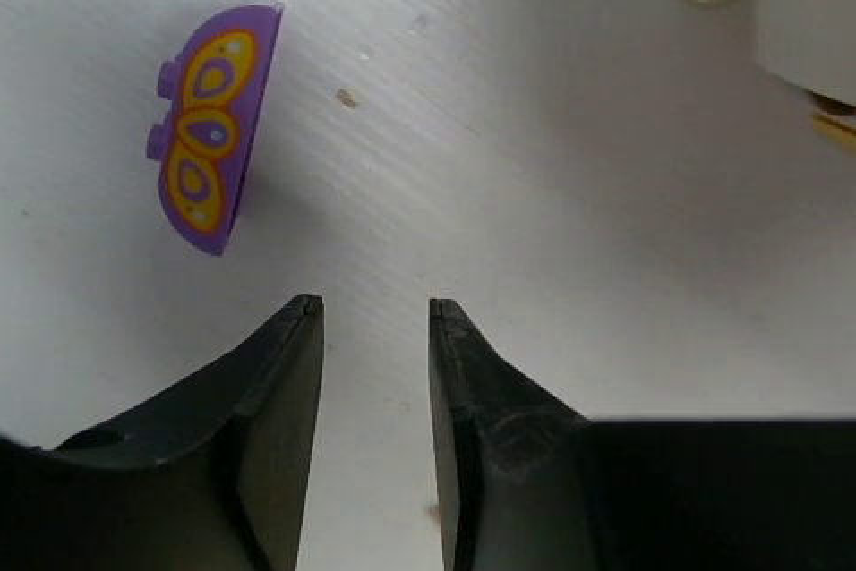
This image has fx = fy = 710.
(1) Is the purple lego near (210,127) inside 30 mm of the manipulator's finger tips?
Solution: No
